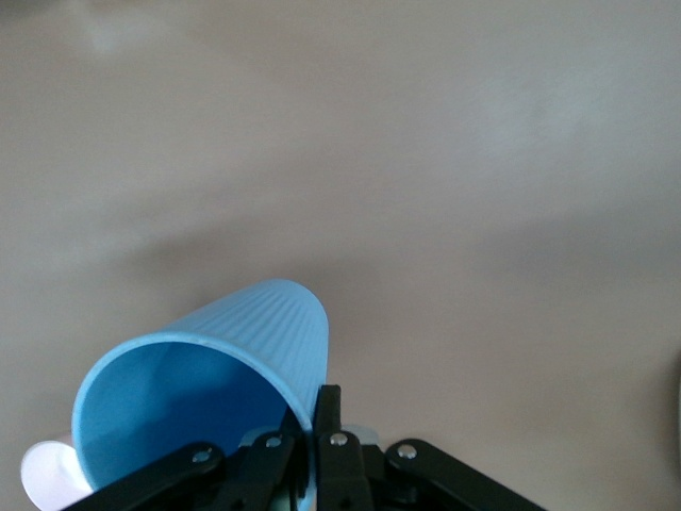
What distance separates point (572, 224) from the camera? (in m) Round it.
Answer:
approximately 0.48 m
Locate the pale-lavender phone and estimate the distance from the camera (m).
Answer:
not in the image
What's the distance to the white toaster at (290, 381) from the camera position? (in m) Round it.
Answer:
not in frame
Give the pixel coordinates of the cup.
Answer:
(213, 373)
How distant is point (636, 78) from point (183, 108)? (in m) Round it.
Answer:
approximately 0.53 m
